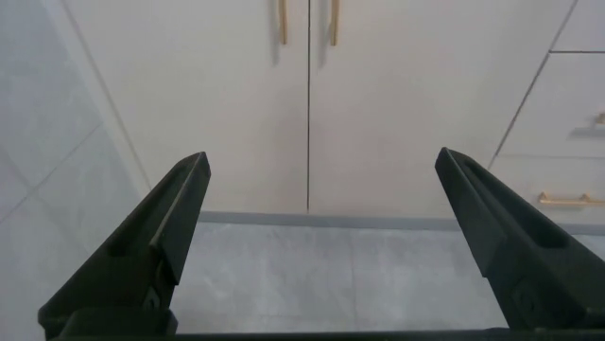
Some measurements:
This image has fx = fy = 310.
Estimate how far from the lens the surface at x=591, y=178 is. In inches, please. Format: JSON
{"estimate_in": 29.7}
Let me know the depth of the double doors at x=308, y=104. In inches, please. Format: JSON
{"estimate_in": 24.7}
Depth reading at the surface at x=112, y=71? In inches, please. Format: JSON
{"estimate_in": 23.1}
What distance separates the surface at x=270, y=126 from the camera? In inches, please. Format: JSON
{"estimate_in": 26.3}
